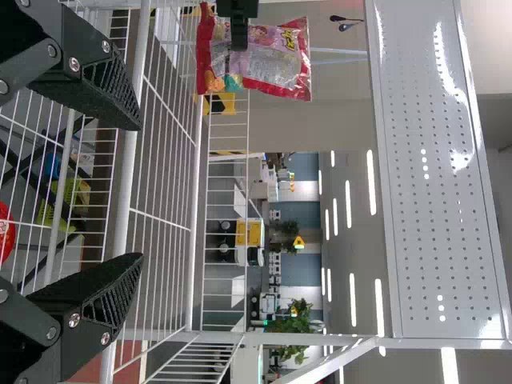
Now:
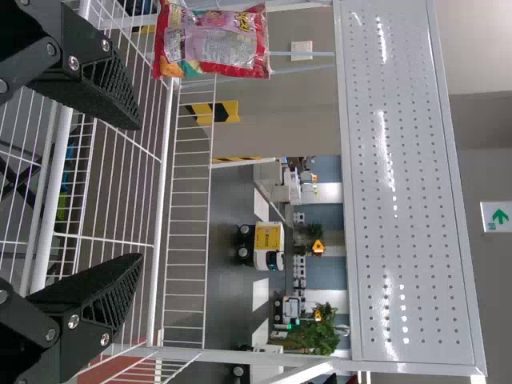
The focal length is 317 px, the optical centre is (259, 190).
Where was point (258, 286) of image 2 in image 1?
[236, 283]
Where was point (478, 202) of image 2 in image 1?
hidden
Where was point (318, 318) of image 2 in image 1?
[294, 313]
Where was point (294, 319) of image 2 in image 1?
[270, 315]
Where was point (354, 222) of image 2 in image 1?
[392, 208]
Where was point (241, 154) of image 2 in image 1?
[231, 148]
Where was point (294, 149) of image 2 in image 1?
[284, 144]
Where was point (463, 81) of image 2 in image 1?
hidden
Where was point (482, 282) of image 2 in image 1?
hidden
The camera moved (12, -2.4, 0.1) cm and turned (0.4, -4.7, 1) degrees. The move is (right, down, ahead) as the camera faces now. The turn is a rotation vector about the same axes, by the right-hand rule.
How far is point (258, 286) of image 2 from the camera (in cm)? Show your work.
Same point in image 1: (236, 283)
Lens distortion: small
Corrected for the turn = (236, 283) rotated by (-0.4, 4.7, -1) degrees = (264, 285)
Parallax in x = 264 - 258 = 6 px, too small to triangulate
Estimated depth: about 647.9 cm
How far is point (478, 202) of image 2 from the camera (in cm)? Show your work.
Same point in image 1: hidden, so can't triangulate
Estimated depth: about 226.2 cm
